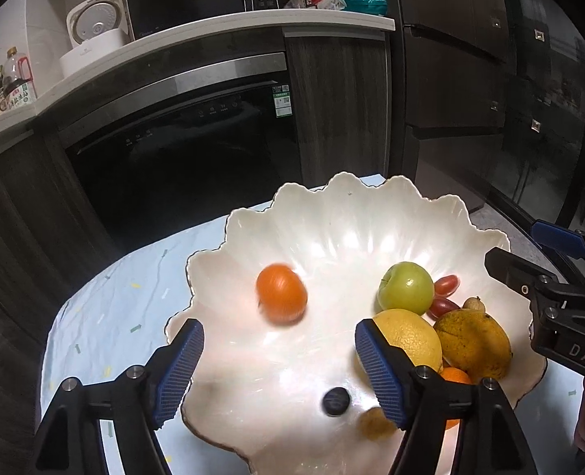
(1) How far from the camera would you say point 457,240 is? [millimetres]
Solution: 210
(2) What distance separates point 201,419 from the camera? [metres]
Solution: 0.10
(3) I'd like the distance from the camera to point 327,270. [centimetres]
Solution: 25
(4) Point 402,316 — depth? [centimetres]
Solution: 14
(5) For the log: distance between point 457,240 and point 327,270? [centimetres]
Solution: 14
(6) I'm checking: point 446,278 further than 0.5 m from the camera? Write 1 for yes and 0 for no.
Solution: 0
